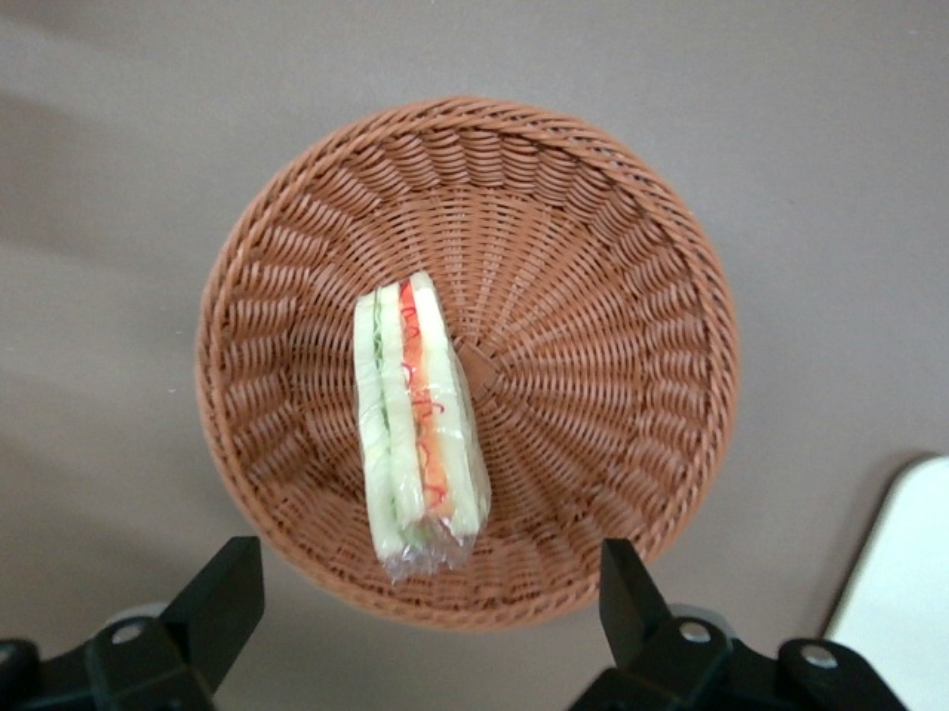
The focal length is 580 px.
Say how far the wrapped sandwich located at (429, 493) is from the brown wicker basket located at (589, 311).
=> That's roughly 154 mm.
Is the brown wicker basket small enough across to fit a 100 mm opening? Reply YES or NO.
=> NO.
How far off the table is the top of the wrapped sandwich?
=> It reaches 131 mm.
